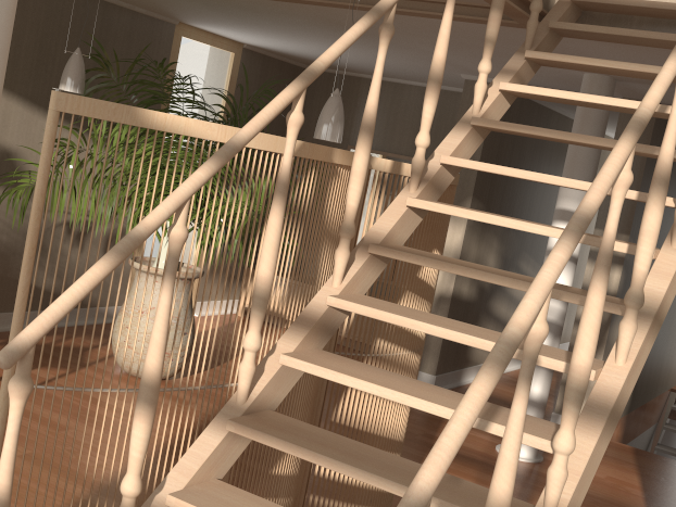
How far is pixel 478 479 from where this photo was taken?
5.40 meters

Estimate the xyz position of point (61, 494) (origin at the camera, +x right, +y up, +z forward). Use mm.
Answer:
(-1160, -1012, 4087)

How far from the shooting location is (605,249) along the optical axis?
7.39ft

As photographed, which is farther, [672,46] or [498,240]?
[498,240]

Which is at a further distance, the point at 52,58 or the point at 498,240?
the point at 498,240

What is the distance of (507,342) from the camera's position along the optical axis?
177 centimetres

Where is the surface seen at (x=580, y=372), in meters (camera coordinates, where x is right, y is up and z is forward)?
(0.57, -0.28, 2.27)

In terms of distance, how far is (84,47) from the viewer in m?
6.73

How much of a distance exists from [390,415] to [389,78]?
5183 mm

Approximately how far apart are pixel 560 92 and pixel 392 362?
1273 mm

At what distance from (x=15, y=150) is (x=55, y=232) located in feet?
2.39

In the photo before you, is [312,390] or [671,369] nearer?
[312,390]

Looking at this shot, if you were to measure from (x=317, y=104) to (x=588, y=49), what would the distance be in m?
4.50

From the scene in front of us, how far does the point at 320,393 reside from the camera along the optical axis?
3774 millimetres

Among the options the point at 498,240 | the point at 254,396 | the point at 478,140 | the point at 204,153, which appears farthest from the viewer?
the point at 498,240

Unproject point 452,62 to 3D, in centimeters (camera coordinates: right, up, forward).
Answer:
(79, 132, 660)

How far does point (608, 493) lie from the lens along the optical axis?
5.61 meters

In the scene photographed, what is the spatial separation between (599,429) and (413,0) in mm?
2964

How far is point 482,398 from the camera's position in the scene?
66.2 inches

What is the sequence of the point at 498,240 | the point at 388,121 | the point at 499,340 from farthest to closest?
the point at 388,121
the point at 498,240
the point at 499,340

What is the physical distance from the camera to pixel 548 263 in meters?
1.91

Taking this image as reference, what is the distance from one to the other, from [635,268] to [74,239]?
5.21 metres

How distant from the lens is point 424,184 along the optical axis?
11.4 ft
